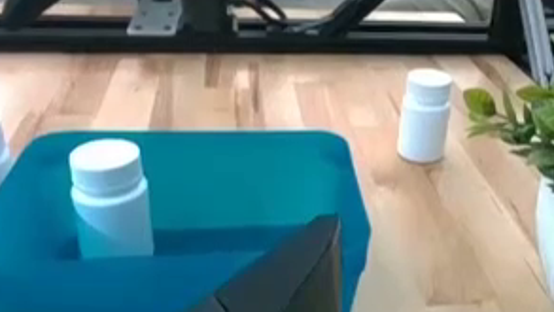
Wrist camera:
Am I right that pixel [445, 78] is closer to the camera than pixel [494, 38], or not? Answer yes or no. -> Yes.
Tell me how far into the scene pixel [25, 6] sits, measured from the camera. Measure in metres. No need to be exact. Digits only. -> 0.38
Tell me the distance from the camera to pixel [216, 193]. Measure in metres. No need to be exact. Digits only. -> 0.42
Let me know the depth of pixel [254, 218]. Measure in metres. No need to be exact. Digits only. -> 0.43
What's the range from the camera to pixel [214, 178]? Measure in metres. No need to be exact. Digits only. -> 0.42
Pixel [398, 104] — depth? Measure in metres. No need to be exact. Digits only. -> 0.60
